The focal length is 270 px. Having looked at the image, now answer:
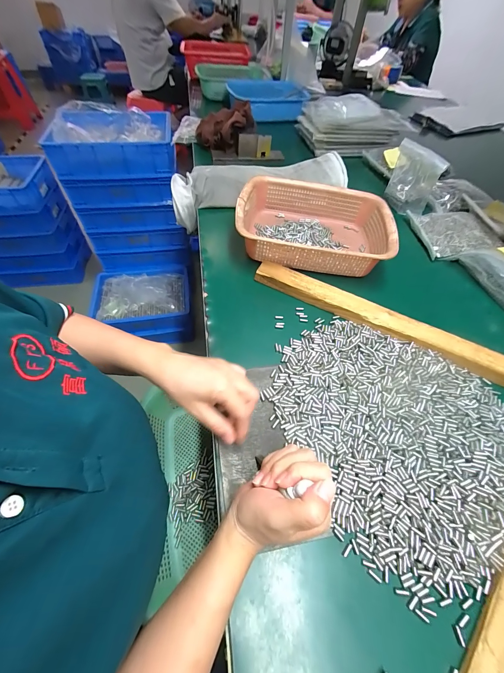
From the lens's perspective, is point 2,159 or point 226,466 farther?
point 2,159

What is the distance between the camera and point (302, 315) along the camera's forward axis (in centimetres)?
46.0

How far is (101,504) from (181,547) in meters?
0.26

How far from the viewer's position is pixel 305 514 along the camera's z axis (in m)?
0.19

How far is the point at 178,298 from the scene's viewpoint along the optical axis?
3.943 ft

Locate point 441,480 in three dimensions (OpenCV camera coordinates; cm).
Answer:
(22.1, 16.7, 31.5)

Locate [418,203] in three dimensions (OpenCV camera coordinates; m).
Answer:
(0.397, -0.317, 0.645)

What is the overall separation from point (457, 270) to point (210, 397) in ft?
1.94

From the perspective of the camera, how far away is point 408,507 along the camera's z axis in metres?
0.30

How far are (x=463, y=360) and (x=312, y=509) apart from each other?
361 millimetres

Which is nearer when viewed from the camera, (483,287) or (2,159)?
(483,287)

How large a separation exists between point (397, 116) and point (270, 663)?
1.21m

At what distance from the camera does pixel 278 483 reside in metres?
0.23

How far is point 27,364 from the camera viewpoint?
20.0 centimetres

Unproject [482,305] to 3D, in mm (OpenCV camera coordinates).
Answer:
(451, -60, 528)

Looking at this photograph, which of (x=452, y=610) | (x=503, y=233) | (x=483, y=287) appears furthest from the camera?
(x=503, y=233)

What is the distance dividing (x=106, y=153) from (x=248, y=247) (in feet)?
2.48

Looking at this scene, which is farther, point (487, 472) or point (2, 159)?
point (2, 159)

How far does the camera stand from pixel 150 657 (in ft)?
0.67

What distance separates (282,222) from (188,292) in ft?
2.43

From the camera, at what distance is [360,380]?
0.38 meters

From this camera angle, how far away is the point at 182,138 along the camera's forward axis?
84.6cm

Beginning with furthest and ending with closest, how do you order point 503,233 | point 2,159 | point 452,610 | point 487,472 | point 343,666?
point 2,159 > point 503,233 > point 487,472 > point 452,610 > point 343,666
